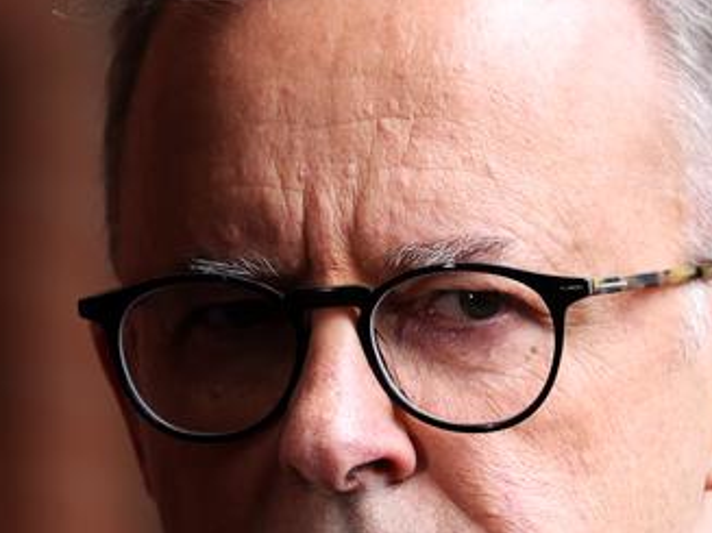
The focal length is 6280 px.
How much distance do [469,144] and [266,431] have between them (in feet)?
1.16

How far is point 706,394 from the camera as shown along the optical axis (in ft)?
21.6

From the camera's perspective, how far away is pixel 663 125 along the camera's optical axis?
6.54 meters

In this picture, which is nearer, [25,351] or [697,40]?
[697,40]

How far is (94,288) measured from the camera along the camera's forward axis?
815 inches

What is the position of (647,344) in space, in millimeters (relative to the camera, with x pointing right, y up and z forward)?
(298, -80, 6409)

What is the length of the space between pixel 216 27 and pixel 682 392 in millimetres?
626

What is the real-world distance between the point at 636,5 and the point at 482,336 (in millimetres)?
540

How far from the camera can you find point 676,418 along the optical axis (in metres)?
6.47

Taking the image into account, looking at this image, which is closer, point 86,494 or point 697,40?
point 697,40

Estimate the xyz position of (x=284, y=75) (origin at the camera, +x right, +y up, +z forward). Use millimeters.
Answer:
(-73, 196, 6413)

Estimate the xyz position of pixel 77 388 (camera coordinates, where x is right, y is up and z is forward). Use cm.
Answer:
(-91, -40, 2055)

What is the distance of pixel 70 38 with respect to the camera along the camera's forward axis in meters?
20.5

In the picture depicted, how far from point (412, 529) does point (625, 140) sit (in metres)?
0.52

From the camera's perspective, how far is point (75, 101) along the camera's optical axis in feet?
67.6

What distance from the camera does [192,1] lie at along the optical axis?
6689mm

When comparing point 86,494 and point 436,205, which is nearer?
point 436,205

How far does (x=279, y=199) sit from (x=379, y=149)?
0.13m

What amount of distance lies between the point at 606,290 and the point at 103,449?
573 inches

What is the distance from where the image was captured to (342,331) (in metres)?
6.19

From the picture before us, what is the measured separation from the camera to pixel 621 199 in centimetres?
642
